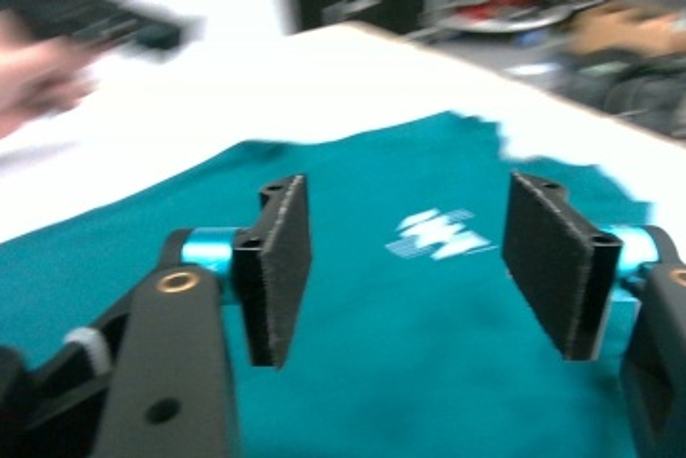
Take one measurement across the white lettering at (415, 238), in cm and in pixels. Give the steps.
Real size ≈ 6.7 cm
Edges: (385, 244), (469, 228)
Size in the image = sqrt((469 - 385)^2 + (244 - 228)^2) = 86 px
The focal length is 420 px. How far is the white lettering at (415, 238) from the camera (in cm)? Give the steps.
Depth = focal length * real size / size in the image = 420 * 6.7 / 86 = 32.7 cm
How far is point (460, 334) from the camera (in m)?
0.244
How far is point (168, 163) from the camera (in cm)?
38.5
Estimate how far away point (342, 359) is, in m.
0.233
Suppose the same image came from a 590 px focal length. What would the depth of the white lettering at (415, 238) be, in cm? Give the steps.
Depth = focal length * real size / size in the image = 590 * 6.7 / 86 = 46.0 cm
